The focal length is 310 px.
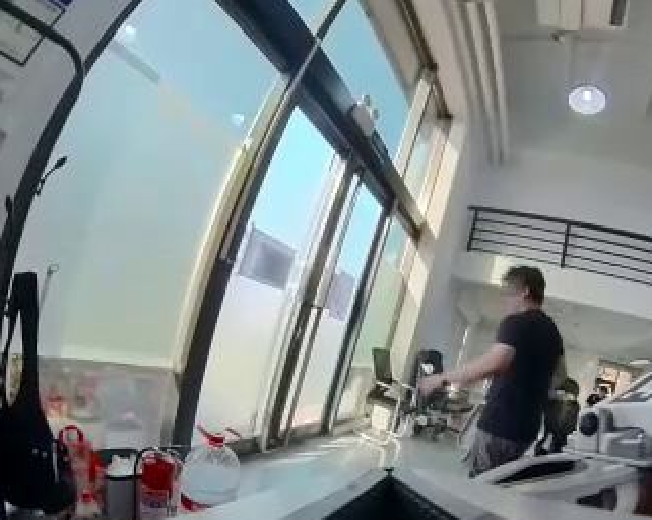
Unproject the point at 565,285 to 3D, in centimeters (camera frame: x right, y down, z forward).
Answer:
(344.5, 23.8, 362.2)

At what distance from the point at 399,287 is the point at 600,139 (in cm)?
411.1

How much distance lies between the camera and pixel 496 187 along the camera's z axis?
464.8 cm

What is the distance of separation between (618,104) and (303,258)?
4797mm

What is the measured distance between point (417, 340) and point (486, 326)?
3013 millimetres

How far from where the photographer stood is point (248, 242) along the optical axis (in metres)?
1.836

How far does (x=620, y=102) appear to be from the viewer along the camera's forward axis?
2.993m

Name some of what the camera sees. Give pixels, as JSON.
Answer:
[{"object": "black bag", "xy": [27, 447]}]

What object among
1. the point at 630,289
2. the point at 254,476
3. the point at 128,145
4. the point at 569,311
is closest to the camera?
the point at 128,145

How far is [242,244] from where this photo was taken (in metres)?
1.796

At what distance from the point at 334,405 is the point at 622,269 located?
176.42 inches

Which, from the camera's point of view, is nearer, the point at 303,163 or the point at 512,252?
the point at 303,163

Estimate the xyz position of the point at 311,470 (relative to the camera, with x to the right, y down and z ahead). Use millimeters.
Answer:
(-155, 1493, 1894)

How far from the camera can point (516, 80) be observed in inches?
144.95

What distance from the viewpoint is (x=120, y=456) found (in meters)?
1.090

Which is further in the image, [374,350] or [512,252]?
[512,252]

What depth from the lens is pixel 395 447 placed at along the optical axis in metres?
2.675

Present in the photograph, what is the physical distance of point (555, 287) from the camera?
12.109 ft
